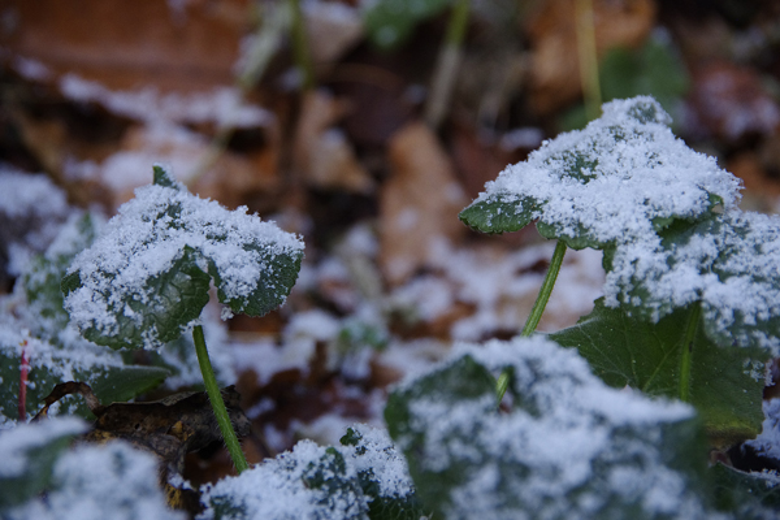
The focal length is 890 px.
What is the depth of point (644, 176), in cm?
20.5
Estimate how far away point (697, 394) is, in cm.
21.5
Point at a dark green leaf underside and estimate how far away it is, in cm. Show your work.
Location: (662, 367)
Opposite edges: (579, 323), (761, 406)
Apparent size = √((761 - 579)² + (406 - 323)²) = 200 px
True size ≈ 4.8 cm
Depth = focal length × true size / apparent size = 890 × 4.8 / 200 = 21.4 cm
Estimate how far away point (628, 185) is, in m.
0.204
